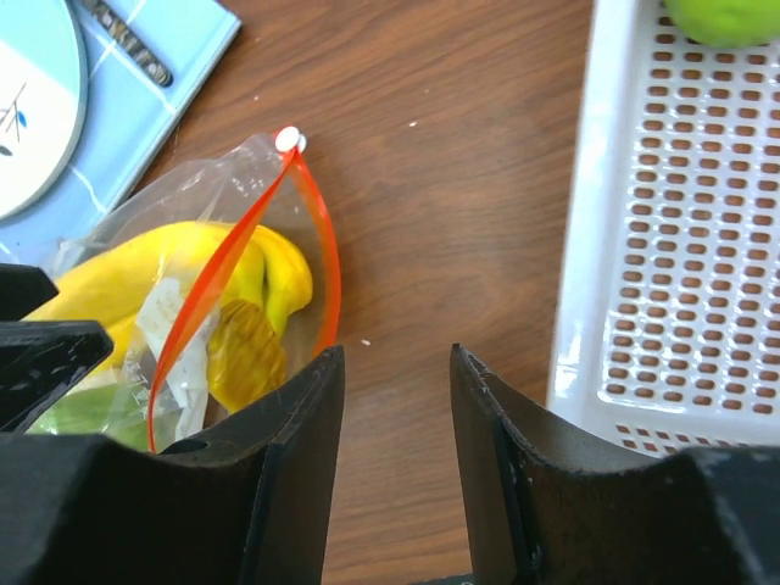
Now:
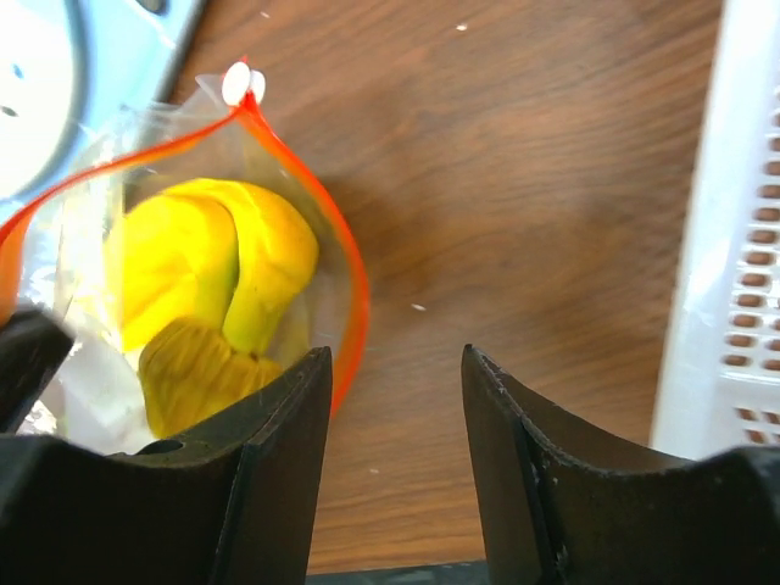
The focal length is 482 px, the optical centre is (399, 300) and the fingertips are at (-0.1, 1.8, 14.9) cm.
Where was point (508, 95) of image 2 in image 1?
[447, 176]
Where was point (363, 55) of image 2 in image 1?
[334, 136]
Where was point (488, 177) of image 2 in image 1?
[429, 236]
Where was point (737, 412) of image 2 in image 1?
[617, 428]
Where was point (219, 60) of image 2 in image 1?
[212, 128]
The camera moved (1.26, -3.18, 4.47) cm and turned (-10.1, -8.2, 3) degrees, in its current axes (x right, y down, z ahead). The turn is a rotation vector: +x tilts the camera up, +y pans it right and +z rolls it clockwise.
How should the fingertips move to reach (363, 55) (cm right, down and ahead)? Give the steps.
Match in image 1: (334, 136)
Lens distortion: small
Without the rotation = (334, 136) rotated by (10.1, 8.2, -3) degrees = (390, 39)
Shift in x = 390 - 363 = 27 px
Pixels from centre = 390 - 399 = -9 px
Depth = (focal length * move right - pixels from centre * move ahead) / shift = (482 * 1.26 - (-9) * 4.47) / 27 = (607.32 - (-40.23)) / 27 = 647.55 / 27 = 24.0 cm
Right of the camera = (x - centre x) * depth / focal length = (363 - 399) * 24.0 / 482 = -1.8 cm
Down from the camera = (y - centre y) * depth / focal length = (55 - 300) * 24.0 / 482 = -12.2 cm
From the fingertips = (right, down, depth) - fingertips = (-1.8, -12.2, 24.0) - (-0.1, 1.8, 14.9) = (-1.7, -14.0, 9.1) cm
Between the fingers? no
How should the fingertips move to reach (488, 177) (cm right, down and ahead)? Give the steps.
Match in image 1: (429, 236)
Lens distortion: small
Without the rotation = (429, 236) rotated by (10.1, 8.2, -3) degrees = (496, 141)
Shift in y = 141 - 177 = -36 px
Pixels from centre = 141 - 300 = -159 px
Depth = (focal length * move down - pixels from centre * move ahead) / shift = (482 * (-3.18) - (-159) * 4.47) / (-36) = (-1532.76 - (-710.73)) / (-36) = -822.03 / (-36) = 22.8 cm
Right of the camera = (x - centre x) * depth / focal length = (488 - 399) * 22.8 / 482 = 4.2 cm
Down from the camera = (y - centre y) * depth / focal length = (177 - 300) * 22.8 / 482 = -5.8 cm
From the fingertips = (right, down, depth) - fingertips = (4.2, -5.8, 22.8) - (-0.1, 1.8, 14.9) = (4.3, -7.6, 7.9) cm
Between the fingers? no
